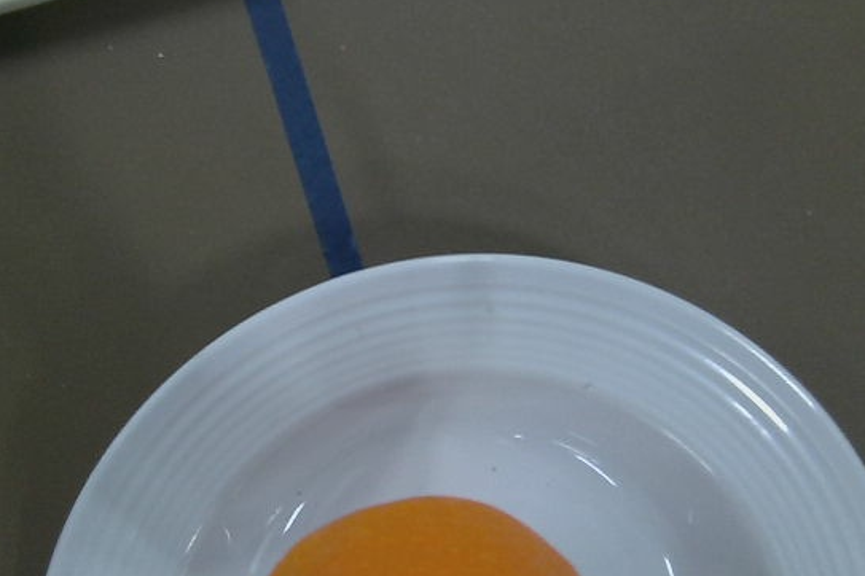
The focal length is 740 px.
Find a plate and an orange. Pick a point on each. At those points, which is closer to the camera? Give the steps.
Plate: pixel (561, 393), depth ≈ 17.8 cm
Orange: pixel (434, 568), depth ≈ 13.6 cm
Compare the depths: 13.6 < 17.8
Answer: orange
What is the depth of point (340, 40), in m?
0.192
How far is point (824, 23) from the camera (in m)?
0.192
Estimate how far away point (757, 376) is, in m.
0.165
